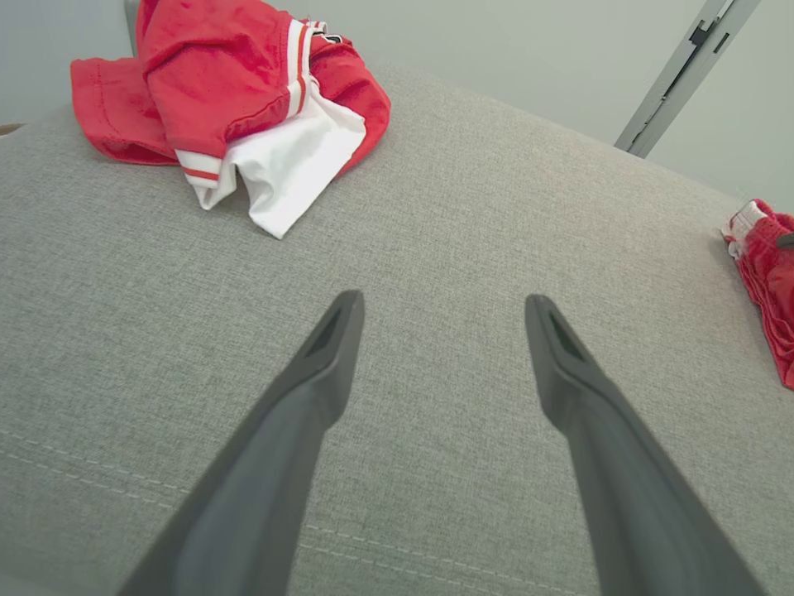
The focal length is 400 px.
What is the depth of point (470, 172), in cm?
32.2
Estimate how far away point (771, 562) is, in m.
0.201
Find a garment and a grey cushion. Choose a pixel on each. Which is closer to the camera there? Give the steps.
Garment: at (246, 96), depth ≈ 24.1 cm
Grey cushion: at (110, 311), depth ≈ 18.1 cm
Compare the depths: 18.1 < 24.1
Closer to the camera: grey cushion
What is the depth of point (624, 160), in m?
0.455
